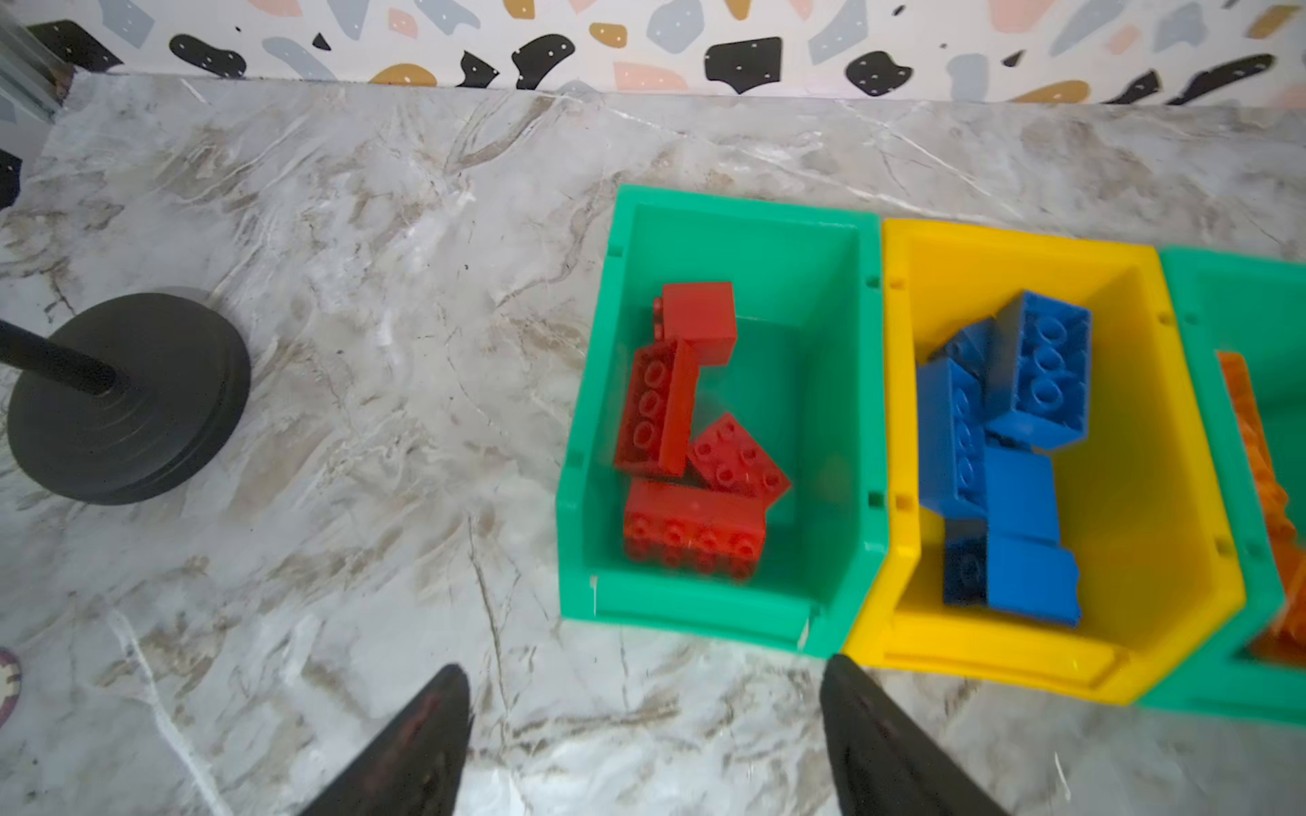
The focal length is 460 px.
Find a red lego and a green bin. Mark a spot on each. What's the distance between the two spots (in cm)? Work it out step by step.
Red lego: at (696, 307), depth ≈ 24.3 cm
Green bin: at (800, 383), depth ≈ 26.5 cm
Offset across the image ≈ 7.2 cm
Depth offset = 26.5 - 24.3 = 2.2 cm
Distance = √(offset across the image² + depth offset²) = √(7.2² + 2.2²) = 7.5 cm
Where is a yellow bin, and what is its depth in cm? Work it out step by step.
Position in the image: (1145, 525)
Edges: (1038, 688), (1079, 240)
Size in pixels = √((1079 - 1038)² + (688 - 240)²) = 450 px
Physical size ≈ 18.2 cm
Distance = focal length · physical size / size in pixels = 460 · 18.2 / 450 = 18.6 cm
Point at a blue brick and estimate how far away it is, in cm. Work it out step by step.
Position in the image: (1036, 378)
Edges: (1033, 447), (1041, 296)
Size in pixels = √((1041 - 1033)² + (447 - 296)²) = 151 px
Physical size ≈ 6.9 cm
Distance = focal length · physical size / size in pixels = 460 · 6.9 / 151 = 21.0 cm
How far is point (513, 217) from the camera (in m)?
0.302
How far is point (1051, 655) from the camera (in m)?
0.184
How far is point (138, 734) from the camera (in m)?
0.215
